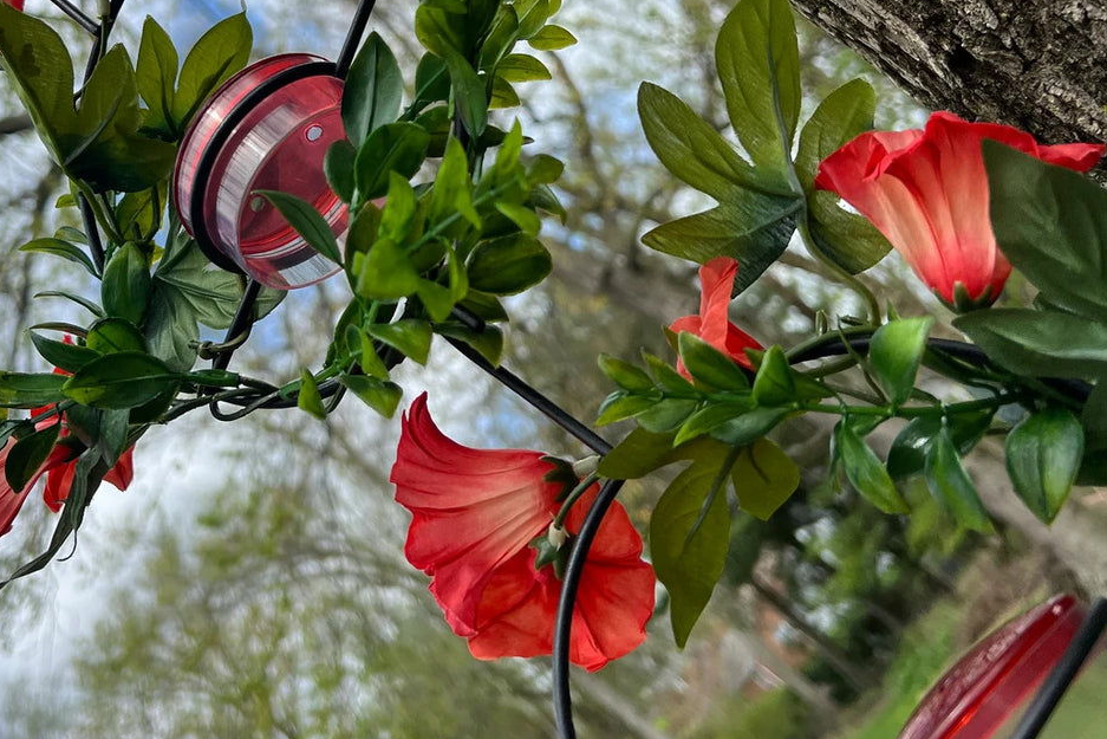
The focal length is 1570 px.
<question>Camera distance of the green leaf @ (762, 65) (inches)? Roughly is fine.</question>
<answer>17 in</answer>
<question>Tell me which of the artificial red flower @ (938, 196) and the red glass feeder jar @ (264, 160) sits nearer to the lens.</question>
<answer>the artificial red flower</answer>
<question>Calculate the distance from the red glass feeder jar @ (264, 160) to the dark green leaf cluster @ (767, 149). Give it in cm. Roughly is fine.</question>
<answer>15 cm</answer>
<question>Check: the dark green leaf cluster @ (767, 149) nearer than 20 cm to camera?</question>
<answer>no</answer>
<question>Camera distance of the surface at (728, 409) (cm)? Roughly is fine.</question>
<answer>39 cm</answer>
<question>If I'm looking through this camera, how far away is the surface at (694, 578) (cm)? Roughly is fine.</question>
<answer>43 cm</answer>
